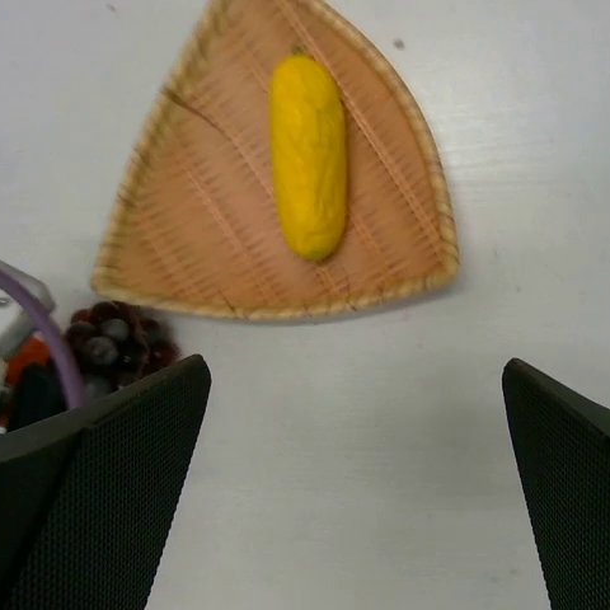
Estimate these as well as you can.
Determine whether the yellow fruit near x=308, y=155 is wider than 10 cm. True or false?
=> false
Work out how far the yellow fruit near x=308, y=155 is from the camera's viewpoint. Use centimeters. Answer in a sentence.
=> From where the picture was taken, the yellow fruit near x=308, y=155 is about 29 cm away.
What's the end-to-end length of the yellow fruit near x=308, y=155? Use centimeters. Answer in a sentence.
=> The physical length of the yellow fruit near x=308, y=155 comes to roughly 12 cm.
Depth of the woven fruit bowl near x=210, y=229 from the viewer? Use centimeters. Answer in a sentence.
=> In this image, the depth of the woven fruit bowl near x=210, y=229 is roughly 34 cm.
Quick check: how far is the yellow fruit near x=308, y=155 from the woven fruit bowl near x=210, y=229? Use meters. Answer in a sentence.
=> The Euclidean distance from the yellow fruit near x=308, y=155 to the woven fruit bowl near x=210, y=229 measures 0.09 m.
